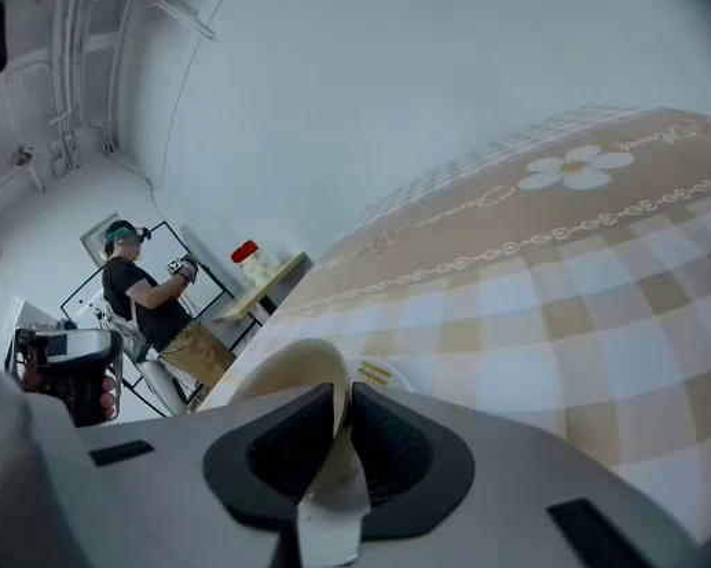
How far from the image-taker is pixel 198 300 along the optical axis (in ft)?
5.853

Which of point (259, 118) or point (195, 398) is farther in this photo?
point (195, 398)

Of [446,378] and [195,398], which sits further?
[195,398]

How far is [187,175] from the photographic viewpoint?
1247mm

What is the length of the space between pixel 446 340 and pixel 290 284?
1573mm

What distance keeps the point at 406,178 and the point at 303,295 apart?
68.0 centimetres

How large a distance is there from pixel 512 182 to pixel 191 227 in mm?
2396

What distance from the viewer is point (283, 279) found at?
1602 millimetres

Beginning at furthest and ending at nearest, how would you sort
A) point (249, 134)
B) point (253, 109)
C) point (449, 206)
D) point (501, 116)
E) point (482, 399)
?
1. point (249, 134)
2. point (253, 109)
3. point (501, 116)
4. point (449, 206)
5. point (482, 399)

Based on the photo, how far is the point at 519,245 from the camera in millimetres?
174

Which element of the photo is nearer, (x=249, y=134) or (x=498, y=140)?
(x=498, y=140)

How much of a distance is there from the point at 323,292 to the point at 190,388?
2143 millimetres

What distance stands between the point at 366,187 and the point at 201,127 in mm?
1174

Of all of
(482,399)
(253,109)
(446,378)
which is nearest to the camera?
(482,399)

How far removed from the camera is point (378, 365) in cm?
15.4

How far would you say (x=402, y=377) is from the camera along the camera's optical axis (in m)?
0.135

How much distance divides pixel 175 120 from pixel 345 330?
6.242ft

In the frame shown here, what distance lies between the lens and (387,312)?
223 millimetres

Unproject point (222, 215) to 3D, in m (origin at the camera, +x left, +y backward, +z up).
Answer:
(1.045, -1.399, 0.546)

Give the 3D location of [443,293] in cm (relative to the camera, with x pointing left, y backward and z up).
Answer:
(-8.5, -19.3, -0.9)

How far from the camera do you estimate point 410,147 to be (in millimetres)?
721

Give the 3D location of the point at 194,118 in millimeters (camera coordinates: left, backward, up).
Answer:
(1027, -897, 1085)

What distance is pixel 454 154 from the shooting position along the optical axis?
2.212ft
